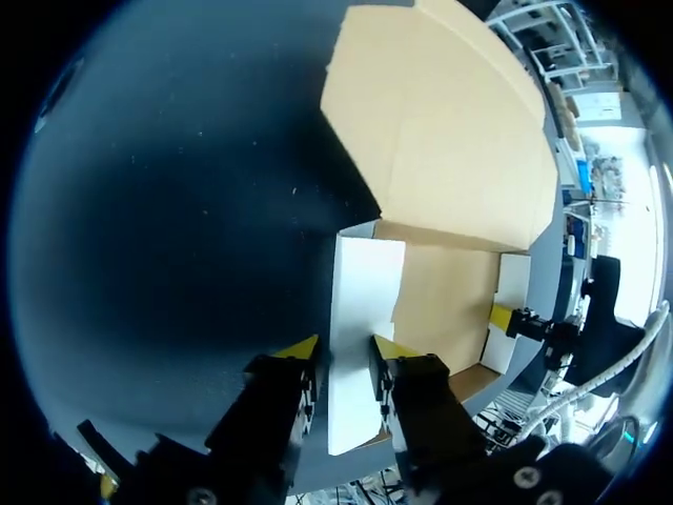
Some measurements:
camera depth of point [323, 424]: 0.14 meters
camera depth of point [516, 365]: 0.31 meters
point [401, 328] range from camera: 0.16 meters
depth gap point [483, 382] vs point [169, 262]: 0.09 meters
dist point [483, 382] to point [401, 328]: 0.14 meters
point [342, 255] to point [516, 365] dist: 0.46 meters
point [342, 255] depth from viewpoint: 0.10 meters
